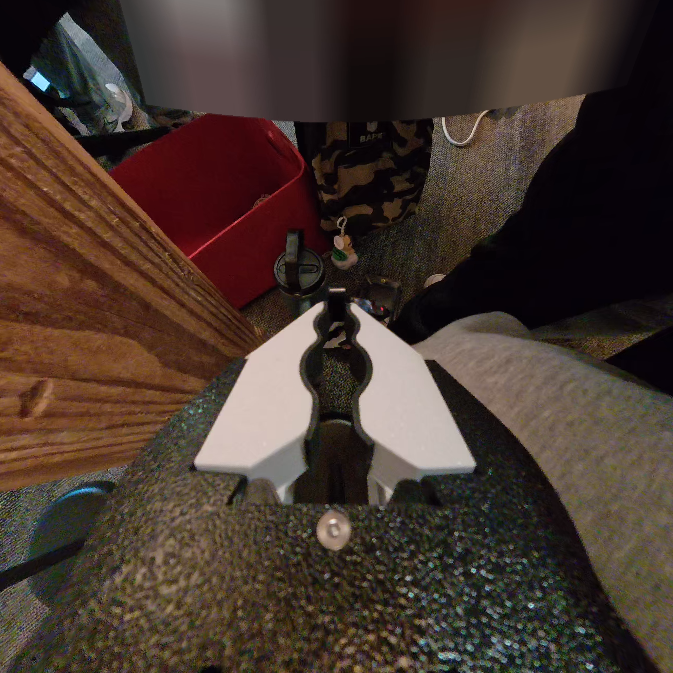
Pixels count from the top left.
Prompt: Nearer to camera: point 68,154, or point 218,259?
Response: point 68,154

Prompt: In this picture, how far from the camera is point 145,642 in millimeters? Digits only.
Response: 38

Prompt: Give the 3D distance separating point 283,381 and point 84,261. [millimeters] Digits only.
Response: 141

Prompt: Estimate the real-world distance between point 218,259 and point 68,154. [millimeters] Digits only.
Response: 461

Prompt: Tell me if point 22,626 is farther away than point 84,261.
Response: Yes.

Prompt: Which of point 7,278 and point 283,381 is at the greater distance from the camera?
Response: point 7,278

